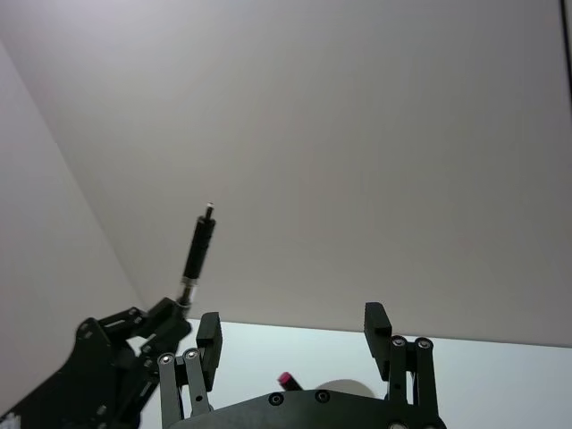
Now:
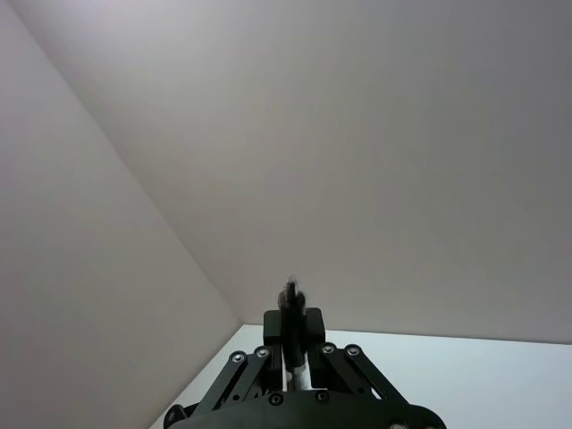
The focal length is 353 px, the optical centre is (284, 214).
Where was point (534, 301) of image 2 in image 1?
[397, 299]
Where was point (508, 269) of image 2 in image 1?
[382, 270]
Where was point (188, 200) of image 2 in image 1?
[115, 181]
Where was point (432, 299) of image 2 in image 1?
[323, 295]
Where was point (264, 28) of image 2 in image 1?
[217, 38]
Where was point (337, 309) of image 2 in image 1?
[243, 301]
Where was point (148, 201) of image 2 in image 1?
[72, 176]
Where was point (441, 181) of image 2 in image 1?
[340, 192]
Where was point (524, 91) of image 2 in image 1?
[401, 130]
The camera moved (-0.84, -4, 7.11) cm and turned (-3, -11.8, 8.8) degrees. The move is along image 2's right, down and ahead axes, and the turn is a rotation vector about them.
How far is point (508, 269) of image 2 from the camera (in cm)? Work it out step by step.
In image 1: (382, 270)
Lens distortion: small
Corrected for the turn = (382, 270) rotated by (3, 11.8, -8.8) degrees = (472, 232)
Parallax in y = 232 − 269 = -37 px
Pixels from centre = 232 − 214 = 18 px
Depth = (focal length × move down − pixels from centre × move ahead) ÷ parallax = (353 × (-4) − 18 × 7.11) ÷ (-37) = (-1412 − 127.98) ÷ (-37) = -1539.98 ÷ (-37) = 41.6 cm
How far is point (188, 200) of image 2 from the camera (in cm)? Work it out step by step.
In image 1: (115, 181)
Lens distortion: small
Corrected for the turn = (115, 181) rotated by (3, 11.8, -8.8) degrees = (193, 185)
Parallax in y = 185 − 200 = -15 px
Pixels from centre = 185 − 214 = -29 px
Depth = (focal length × move down − pixels from centre × move ahead) ÷ parallax = (353 × (-4) − (-29) × 7.11) ÷ (-15) = (-1412 − (-206.19)) ÷ (-15) = -1205.81 ÷ (-15) = 80.4 cm
